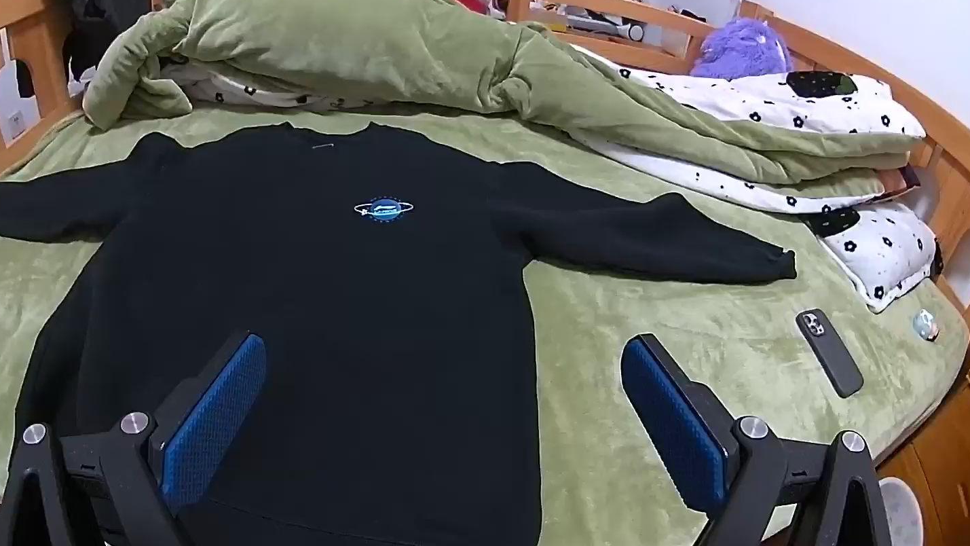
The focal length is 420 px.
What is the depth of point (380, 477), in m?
0.259
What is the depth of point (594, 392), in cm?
33.7
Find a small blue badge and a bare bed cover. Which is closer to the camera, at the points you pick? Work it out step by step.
Small blue badge: at (383, 208), depth ≈ 52.4 cm
Bare bed cover: at (640, 317), depth ≈ 41.4 cm
Compare the depths: 41.4 < 52.4
Closer: bare bed cover
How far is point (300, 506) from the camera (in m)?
0.232
